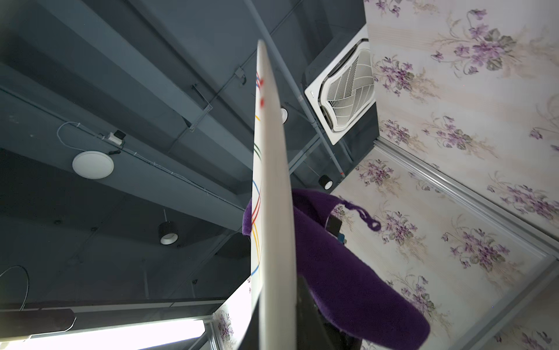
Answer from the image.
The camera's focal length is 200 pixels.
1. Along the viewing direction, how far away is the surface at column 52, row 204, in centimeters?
203.9 cm.
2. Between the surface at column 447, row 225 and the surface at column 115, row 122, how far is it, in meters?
2.631 m.
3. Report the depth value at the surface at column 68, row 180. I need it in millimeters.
1997 mm.
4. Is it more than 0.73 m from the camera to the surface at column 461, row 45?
No.
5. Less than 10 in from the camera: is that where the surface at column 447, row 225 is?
No.
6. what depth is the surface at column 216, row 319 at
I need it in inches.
34.0 in.
